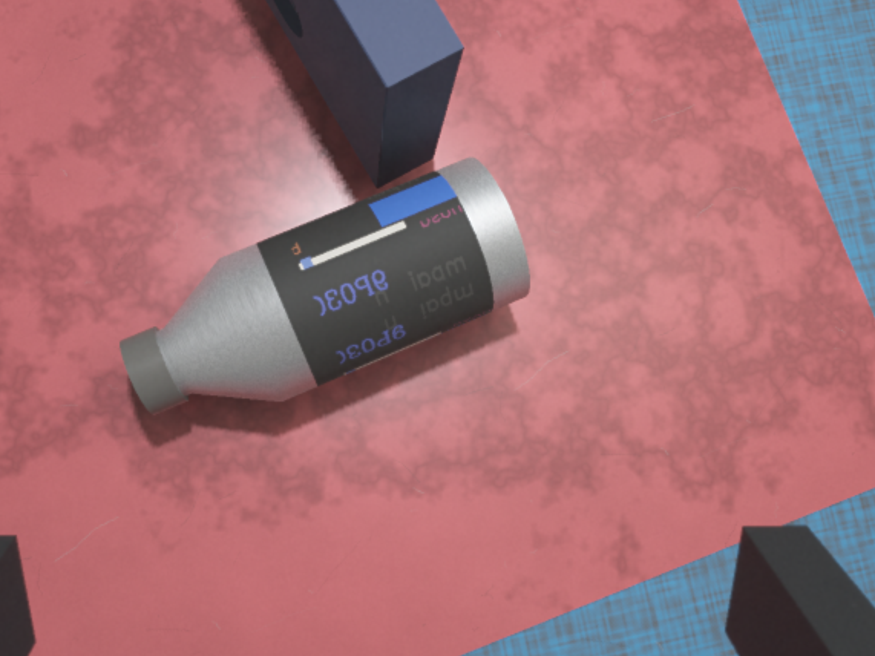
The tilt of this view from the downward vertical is 11 deg.
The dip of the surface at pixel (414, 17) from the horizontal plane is 0 deg.
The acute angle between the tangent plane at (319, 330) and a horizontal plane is 29 deg.
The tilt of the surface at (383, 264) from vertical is 86 deg.
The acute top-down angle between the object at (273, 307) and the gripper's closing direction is 23 deg.
